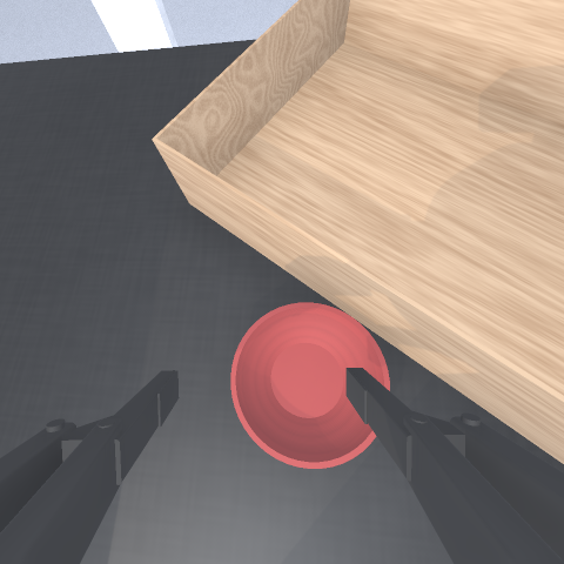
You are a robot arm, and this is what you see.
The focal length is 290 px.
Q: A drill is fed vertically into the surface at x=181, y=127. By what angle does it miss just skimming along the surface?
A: 0 deg
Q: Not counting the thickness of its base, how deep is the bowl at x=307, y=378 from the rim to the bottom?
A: 2.0 centimeters
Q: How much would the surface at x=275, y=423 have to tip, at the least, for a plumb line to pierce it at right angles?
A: 44 deg
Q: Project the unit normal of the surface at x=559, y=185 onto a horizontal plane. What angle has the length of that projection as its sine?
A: 0 deg
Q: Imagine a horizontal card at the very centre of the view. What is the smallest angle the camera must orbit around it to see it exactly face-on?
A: 20 deg
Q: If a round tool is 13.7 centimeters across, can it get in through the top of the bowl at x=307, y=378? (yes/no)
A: No
